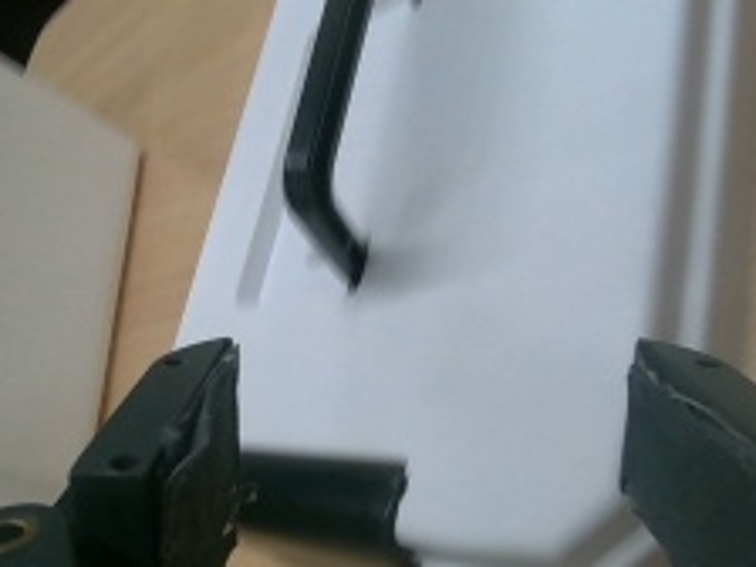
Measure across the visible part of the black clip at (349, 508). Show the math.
Real size ≈ 2.1 cm
Edge pixels: (337, 544), (367, 461)
Size in pixels = sqrt((367 - 337)^2 + (544 - 461)^2) = 88 px
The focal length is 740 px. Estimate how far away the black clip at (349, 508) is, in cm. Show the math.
Distance from the camera = focal length * real size / size in pixels = 740 * 2.1 / 88 = 17.7 cm
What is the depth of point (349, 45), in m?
0.176
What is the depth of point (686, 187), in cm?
14.6
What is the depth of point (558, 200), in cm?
16.0
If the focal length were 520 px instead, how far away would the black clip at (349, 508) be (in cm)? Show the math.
Distance from the camera = focal length * real size / size in pixels = 520 * 2.1 / 88 = 12.4 cm
